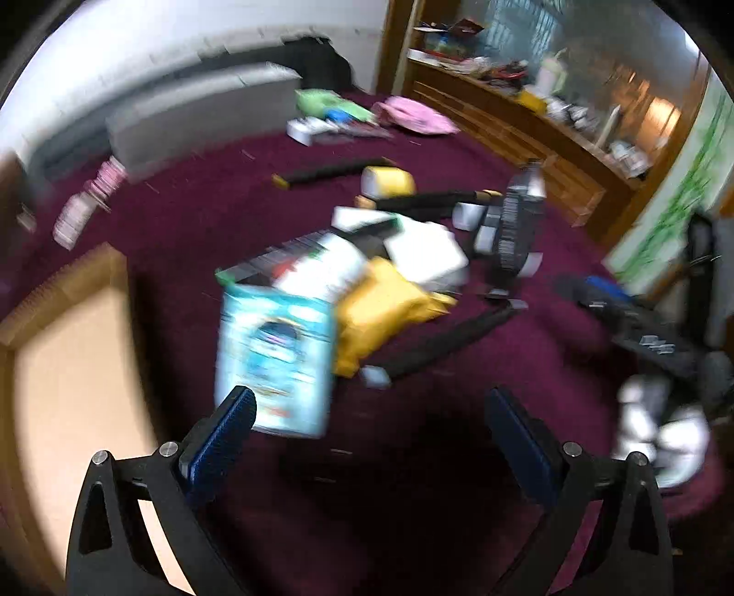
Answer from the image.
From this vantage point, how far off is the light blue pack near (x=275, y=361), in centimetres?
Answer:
13.3cm
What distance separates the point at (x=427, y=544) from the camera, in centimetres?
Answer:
11.7cm
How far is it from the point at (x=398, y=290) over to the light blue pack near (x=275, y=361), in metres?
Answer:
0.087m
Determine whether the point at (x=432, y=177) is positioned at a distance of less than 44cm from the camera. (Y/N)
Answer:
Y
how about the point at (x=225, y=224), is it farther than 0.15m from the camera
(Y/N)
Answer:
Y
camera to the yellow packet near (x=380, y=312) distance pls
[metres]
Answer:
0.170m
